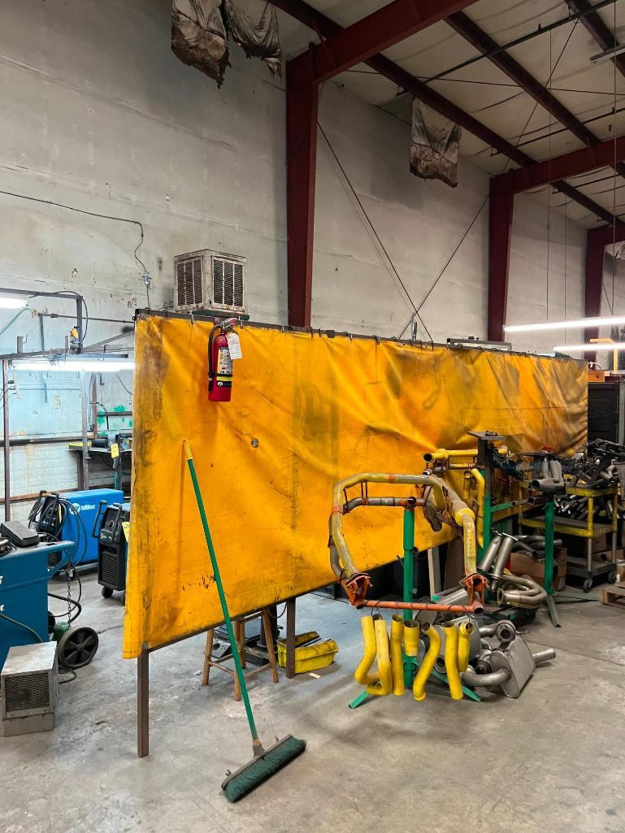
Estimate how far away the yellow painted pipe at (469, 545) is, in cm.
293.6
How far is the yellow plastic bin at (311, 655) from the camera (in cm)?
365.4
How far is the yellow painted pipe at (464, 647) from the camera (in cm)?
302.3
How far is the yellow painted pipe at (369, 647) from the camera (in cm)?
300.2
